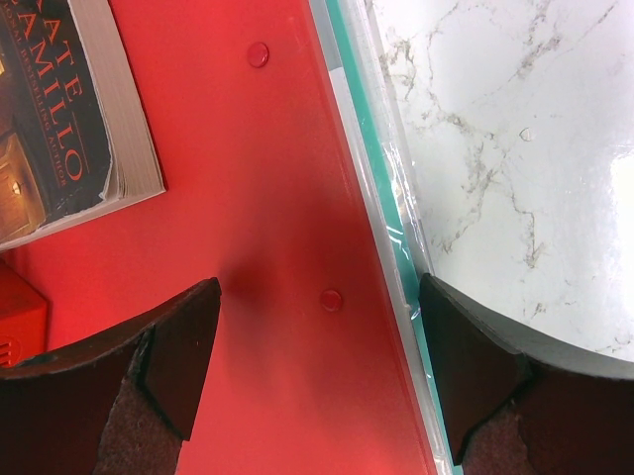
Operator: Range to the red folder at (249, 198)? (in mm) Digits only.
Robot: 150
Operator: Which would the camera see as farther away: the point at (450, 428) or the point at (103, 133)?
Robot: point at (103, 133)
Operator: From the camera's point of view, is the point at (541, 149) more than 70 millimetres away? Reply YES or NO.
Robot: YES
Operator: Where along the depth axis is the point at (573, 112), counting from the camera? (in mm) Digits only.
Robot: 136
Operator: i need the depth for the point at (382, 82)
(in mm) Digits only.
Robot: 154
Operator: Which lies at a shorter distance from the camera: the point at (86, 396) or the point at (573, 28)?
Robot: point at (86, 396)
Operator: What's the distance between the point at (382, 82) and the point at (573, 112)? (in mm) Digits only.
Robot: 70
